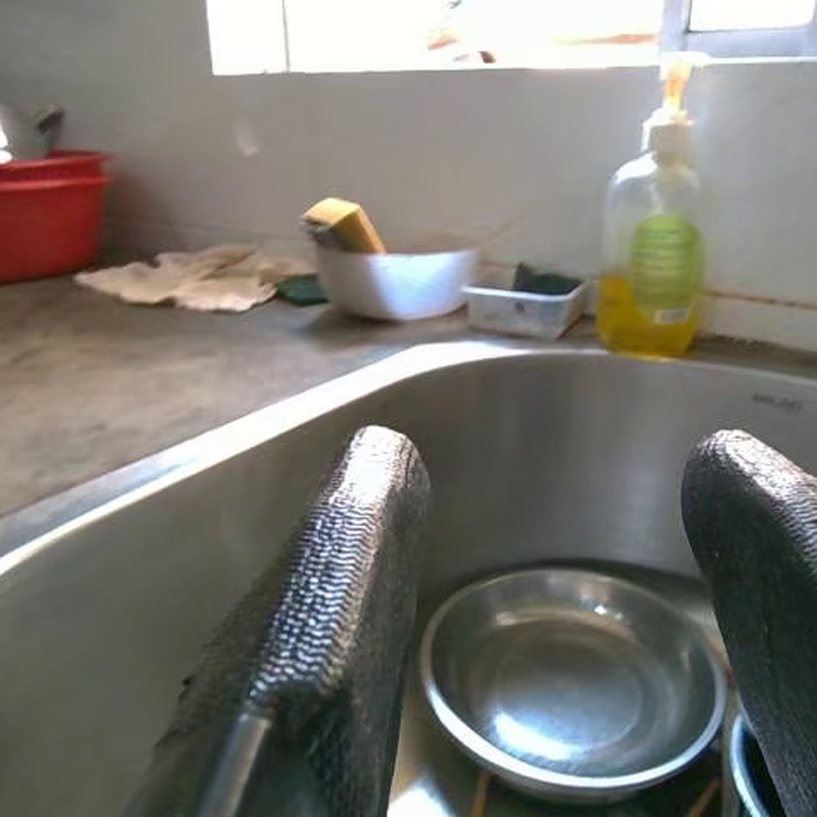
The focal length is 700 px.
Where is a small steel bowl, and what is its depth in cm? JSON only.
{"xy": [567, 679], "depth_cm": 44.5}
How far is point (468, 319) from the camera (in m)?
0.542
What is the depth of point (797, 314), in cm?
48.1
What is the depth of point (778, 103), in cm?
45.0
